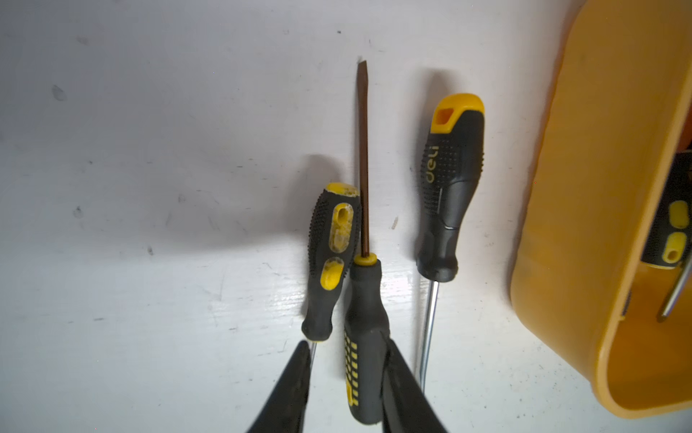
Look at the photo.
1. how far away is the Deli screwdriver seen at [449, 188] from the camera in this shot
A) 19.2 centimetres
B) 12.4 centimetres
B
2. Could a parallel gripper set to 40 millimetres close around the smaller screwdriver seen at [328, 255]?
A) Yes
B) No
A
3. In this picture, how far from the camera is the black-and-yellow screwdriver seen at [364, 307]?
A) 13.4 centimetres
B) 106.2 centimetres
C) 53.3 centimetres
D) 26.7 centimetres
A
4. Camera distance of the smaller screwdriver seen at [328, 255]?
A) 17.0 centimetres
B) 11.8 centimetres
B
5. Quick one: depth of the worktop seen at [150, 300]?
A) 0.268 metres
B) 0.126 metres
B
